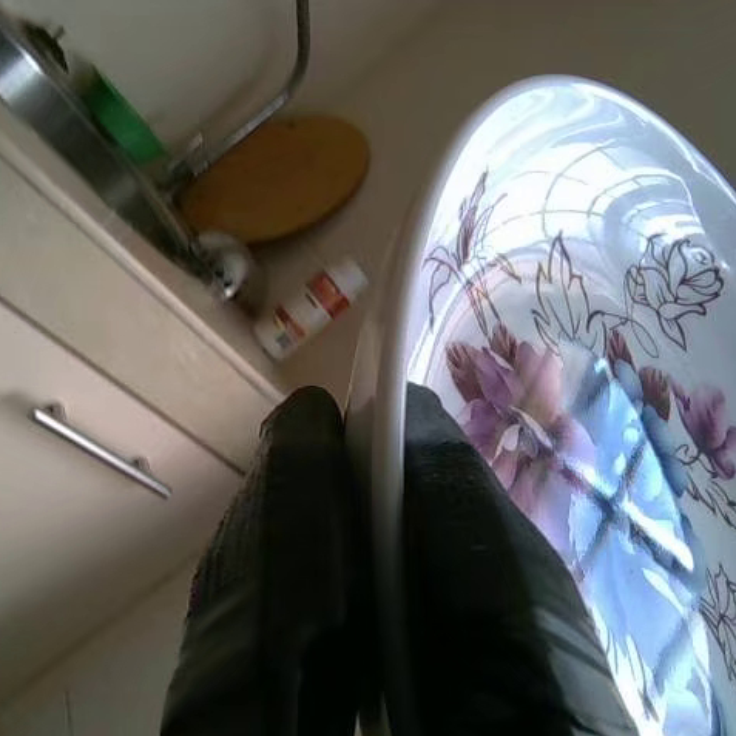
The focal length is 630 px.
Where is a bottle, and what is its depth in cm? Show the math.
Location: (295, 320)
Edge pixels: (299, 292), (325, 325)
Size in pixels = sqrt((325 - 299)^2 + (325 - 292)^2) = 42 px
Real size ≈ 4.6 cm
Depth = focal length * real size / size in pixels = 630 * 4.6 / 42 = 69.0 cm
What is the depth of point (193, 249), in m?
0.78
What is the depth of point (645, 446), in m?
0.16
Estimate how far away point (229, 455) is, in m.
0.57
